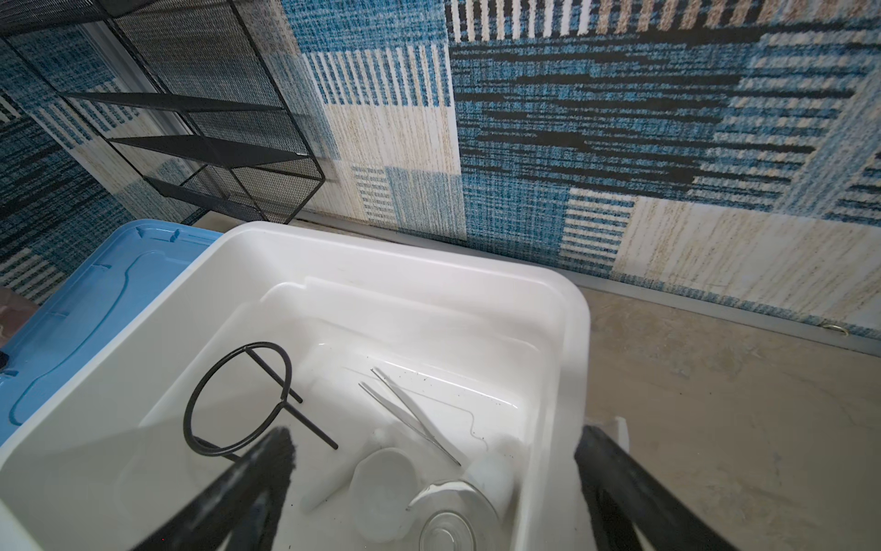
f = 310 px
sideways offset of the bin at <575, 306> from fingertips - 8.6 centimeters to the right
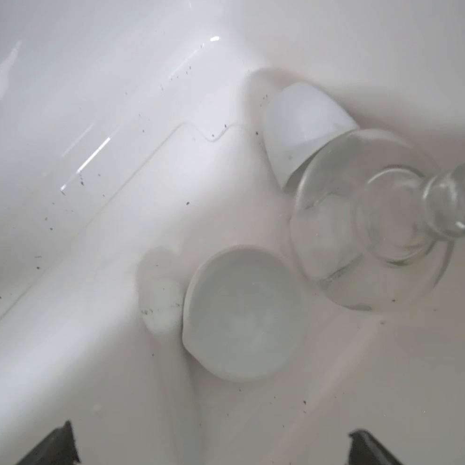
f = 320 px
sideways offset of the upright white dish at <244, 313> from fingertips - 1.8 centimeters to the right
